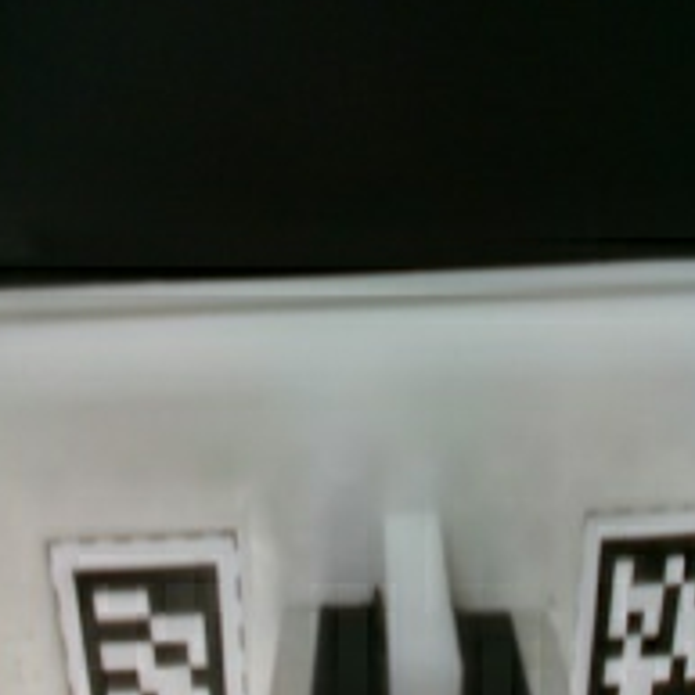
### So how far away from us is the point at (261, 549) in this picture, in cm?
7.2 centimetres

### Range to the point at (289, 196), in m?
0.086 metres

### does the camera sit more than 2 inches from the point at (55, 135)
yes

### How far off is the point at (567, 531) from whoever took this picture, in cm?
7.1 centimetres

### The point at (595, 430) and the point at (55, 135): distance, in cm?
7.7 centimetres

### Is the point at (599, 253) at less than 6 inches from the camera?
yes

